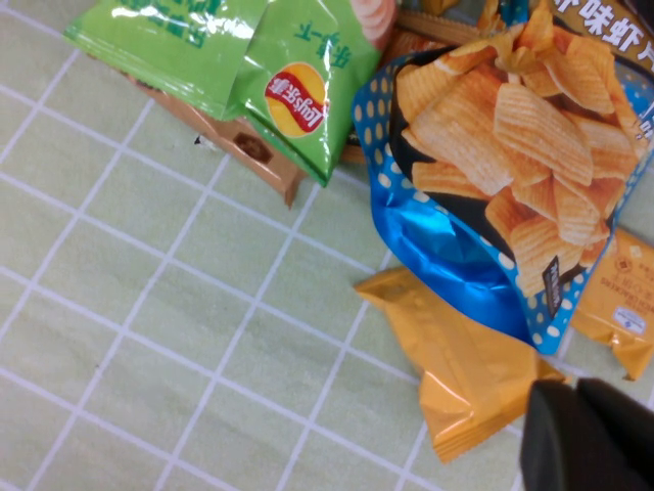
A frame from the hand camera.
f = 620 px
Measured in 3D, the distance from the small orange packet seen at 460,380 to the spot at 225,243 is 130 millimetres.
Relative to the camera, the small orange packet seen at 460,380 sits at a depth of 276 millimetres.
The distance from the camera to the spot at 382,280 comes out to 305 millimetres.
